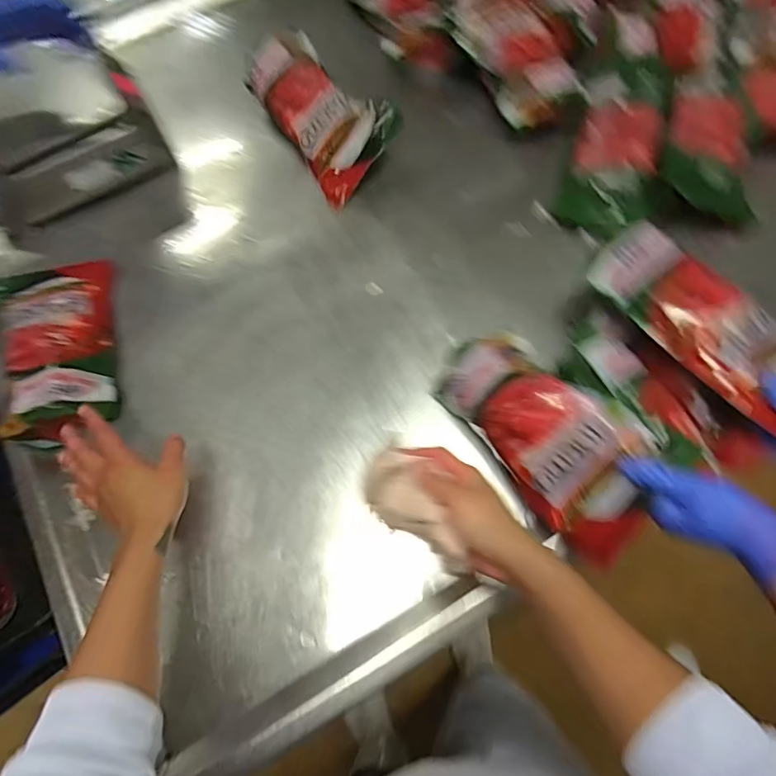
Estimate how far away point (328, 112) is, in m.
0.689
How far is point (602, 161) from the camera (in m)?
0.689
